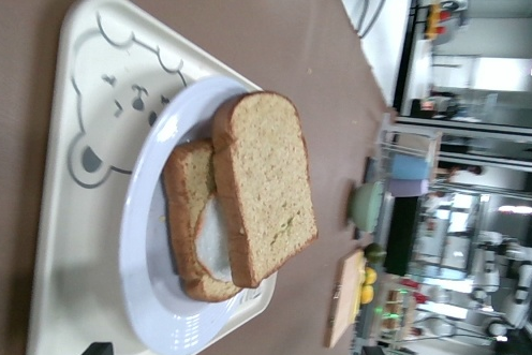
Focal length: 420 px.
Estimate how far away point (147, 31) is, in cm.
27.6
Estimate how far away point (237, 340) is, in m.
0.517
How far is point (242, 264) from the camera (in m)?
0.320
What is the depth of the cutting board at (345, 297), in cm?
115.8
